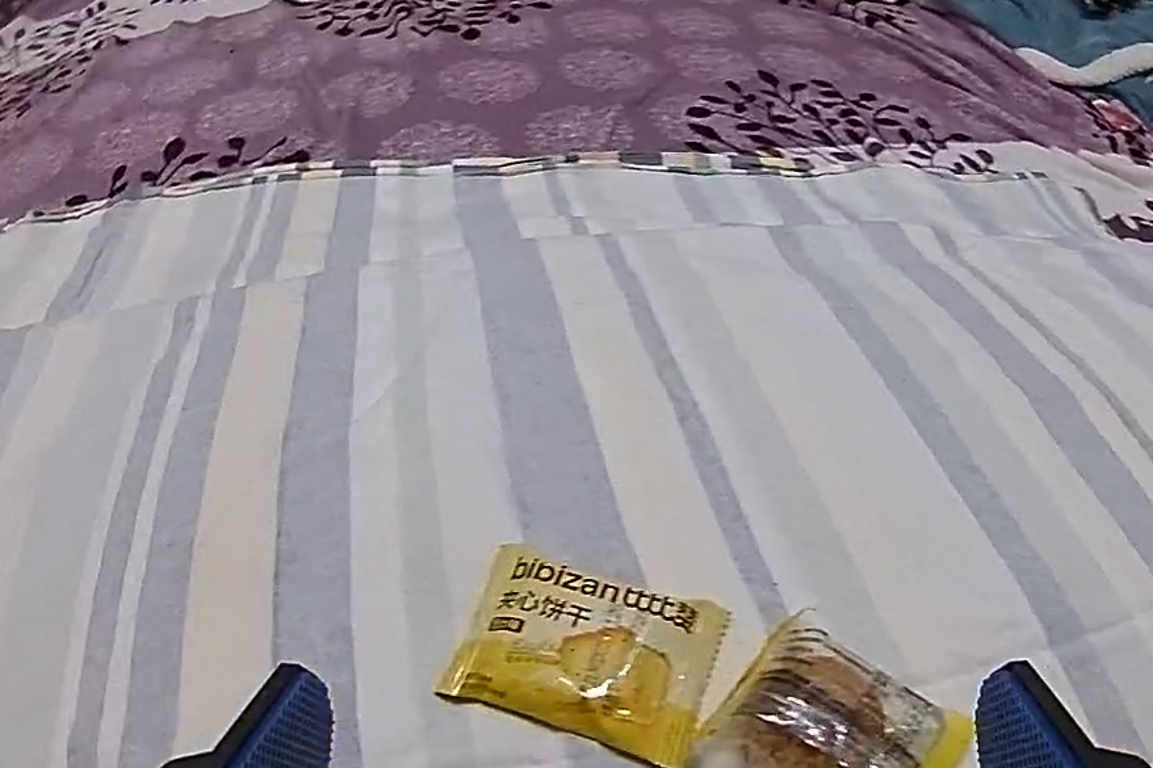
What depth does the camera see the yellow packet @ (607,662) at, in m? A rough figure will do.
0.22
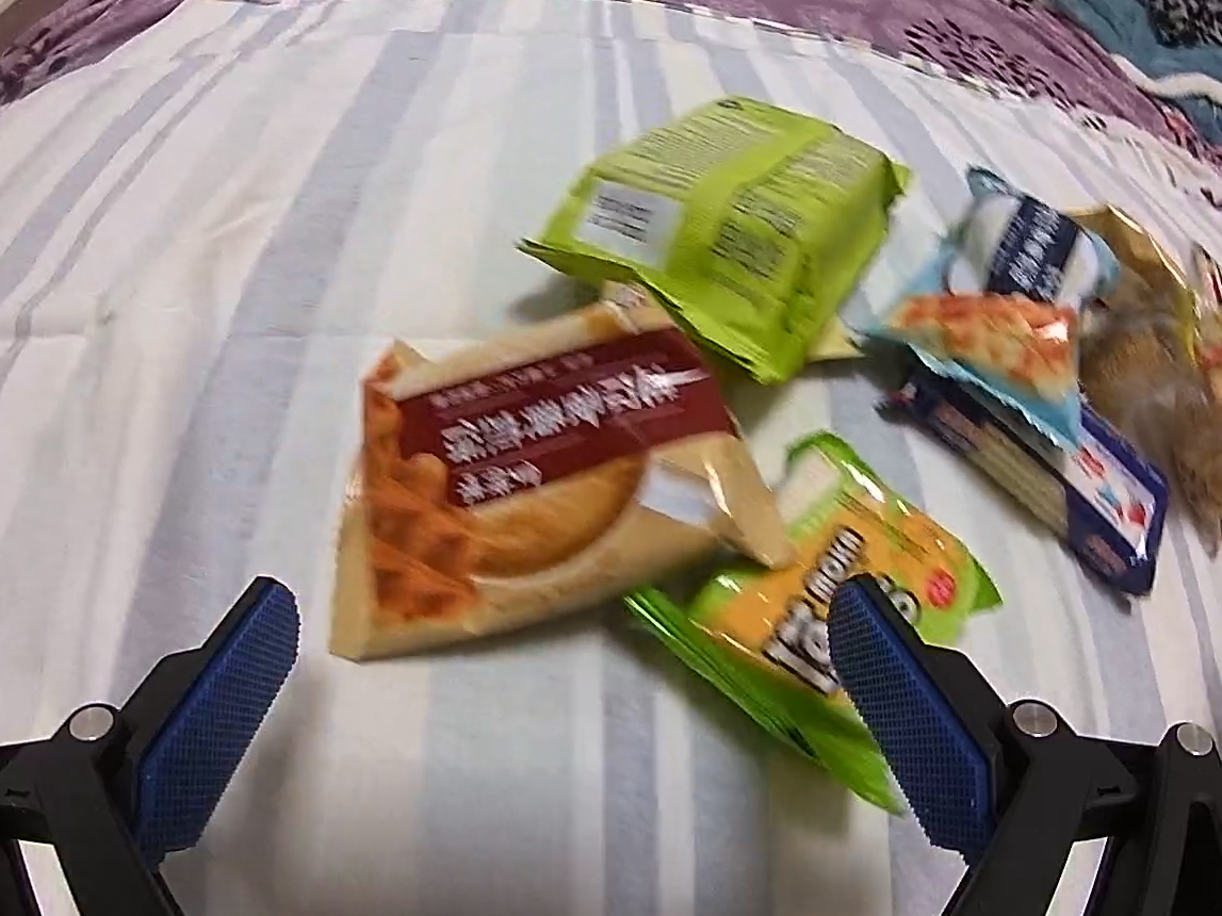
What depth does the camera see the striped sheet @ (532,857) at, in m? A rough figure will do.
0.12
